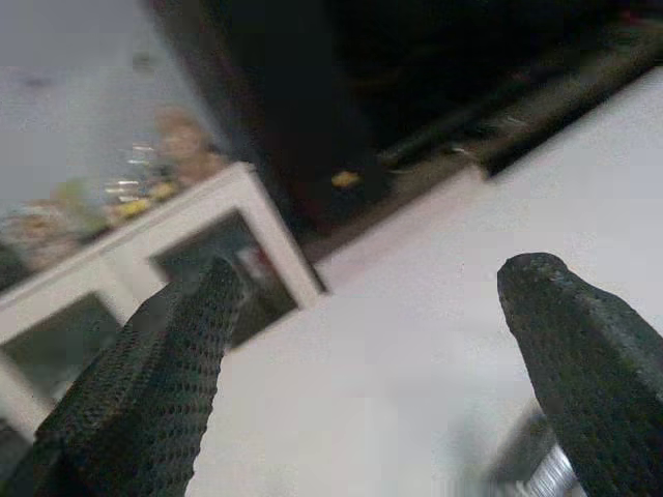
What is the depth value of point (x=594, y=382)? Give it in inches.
2.7 inches
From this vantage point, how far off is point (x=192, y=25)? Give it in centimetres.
99.0 centimetres
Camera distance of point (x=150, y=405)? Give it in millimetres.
62 millimetres
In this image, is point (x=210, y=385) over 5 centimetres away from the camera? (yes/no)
Yes
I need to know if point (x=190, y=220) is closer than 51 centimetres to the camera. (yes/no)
No
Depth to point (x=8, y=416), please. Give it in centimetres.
86.9 centimetres
